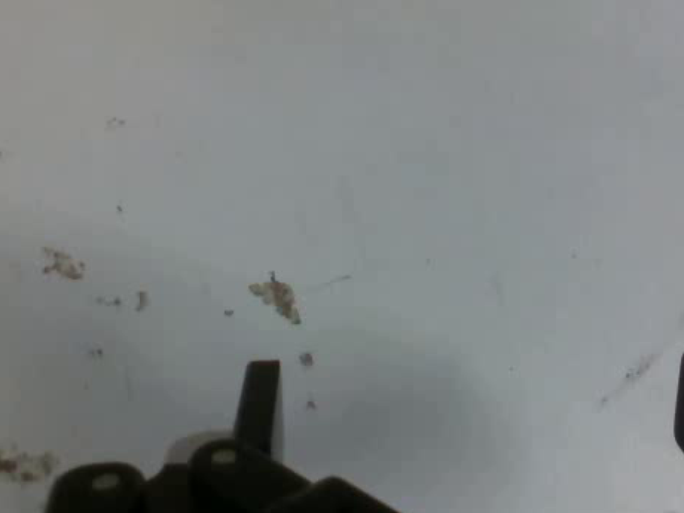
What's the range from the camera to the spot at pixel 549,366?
Along the camera's viewing axis, the spot at pixel 549,366 is 28.9 centimeters out.
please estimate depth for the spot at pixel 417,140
The spot at pixel 417,140 has a depth from the camera of 30.3 centimeters.
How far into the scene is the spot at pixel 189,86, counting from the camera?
From the viewpoint of this photo, the spot at pixel 189,86 is 30.6 centimeters away.
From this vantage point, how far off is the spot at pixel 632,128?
Measured from the camera, the spot at pixel 632,128 is 30.4 centimeters away.
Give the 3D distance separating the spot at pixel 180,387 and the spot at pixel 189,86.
The segment joining the spot at pixel 180,387 and the spot at pixel 189,86 has a length of 10.1 centimeters.
